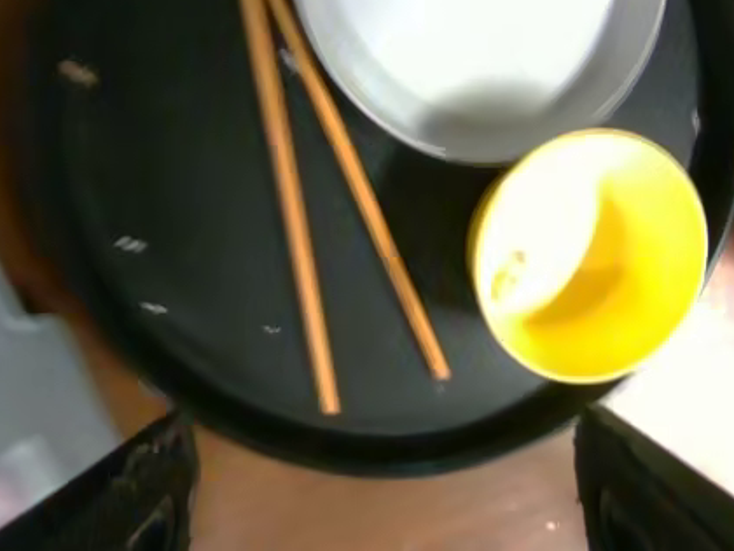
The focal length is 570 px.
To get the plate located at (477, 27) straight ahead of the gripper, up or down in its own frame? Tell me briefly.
The gripper should go up.
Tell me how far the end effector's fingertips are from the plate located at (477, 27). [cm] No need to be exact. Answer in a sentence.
The straight-line distance between the gripper tips and the plate is 24 cm.
